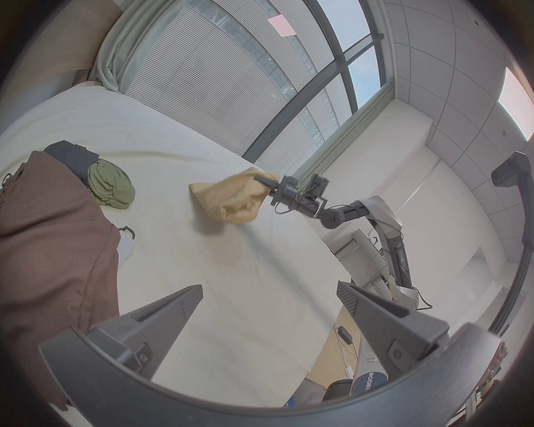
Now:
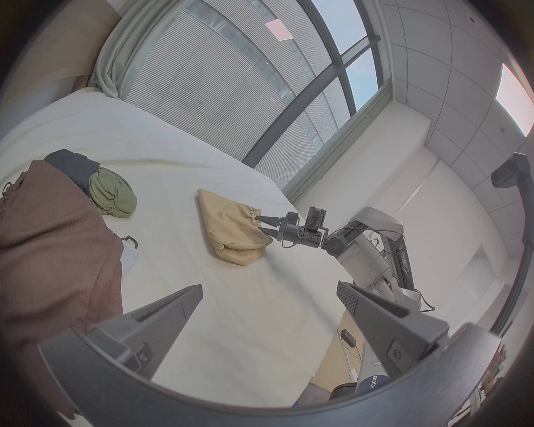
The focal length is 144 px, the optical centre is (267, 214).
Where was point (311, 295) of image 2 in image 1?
[309, 290]
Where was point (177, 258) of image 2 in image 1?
[174, 249]
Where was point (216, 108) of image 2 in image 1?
[217, 103]
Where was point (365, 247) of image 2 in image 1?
[364, 244]
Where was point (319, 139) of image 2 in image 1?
[320, 137]
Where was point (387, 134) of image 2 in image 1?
[388, 132]
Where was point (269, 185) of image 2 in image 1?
hidden
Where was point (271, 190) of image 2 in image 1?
hidden
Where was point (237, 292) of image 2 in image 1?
[234, 285]
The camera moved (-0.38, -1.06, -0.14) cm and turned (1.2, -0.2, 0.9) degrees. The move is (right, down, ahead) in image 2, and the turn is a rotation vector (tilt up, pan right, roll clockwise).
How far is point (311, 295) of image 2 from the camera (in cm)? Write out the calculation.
Same point in image 1: (309, 290)
Lens distortion: too large to triangulate
Depth ≈ 50.7 cm
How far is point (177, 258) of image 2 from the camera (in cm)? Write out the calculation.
Same point in image 1: (174, 249)
Lens distortion: too large to triangulate
Depth ≈ 26.6 cm
